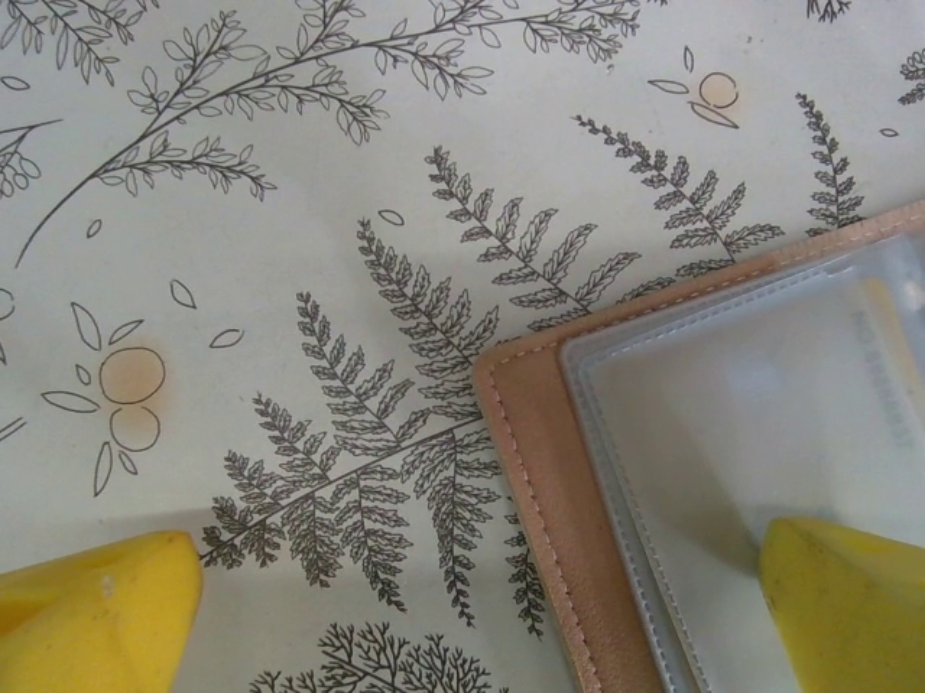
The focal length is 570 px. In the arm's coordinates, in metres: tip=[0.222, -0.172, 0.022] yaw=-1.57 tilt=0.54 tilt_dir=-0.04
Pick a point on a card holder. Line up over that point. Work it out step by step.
Card holder: pixel (633, 634)
Where the gripper would land: (476, 537)
Gap right in the image ≈ 0.028 m
Gap up in the image ≈ -0.018 m
Image right, in the arm's axes = (cos(yaw), sin(yaw)) = (cos(-1.57), sin(-1.57)) = (0.001, -1.000)
Image up, in the arm's axes = (-sin(yaw), cos(yaw)) = (1.000, 0.001)
Move = gap right × image right + gap up × image up = 0.028 × (0.001, -1.000) + (-0.018) × (1.000, 0.001) = (-0.018, -0.028) m
Target = tip + move = (0.222, -0.172) + (-0.018, -0.028) = (0.204, -0.200) m
Distance to move = √((-0.018)² + (-0.028)²) = 0.033 m
Already lined up (within 0.02 m)? 0.033 ≥ 0.02, so no
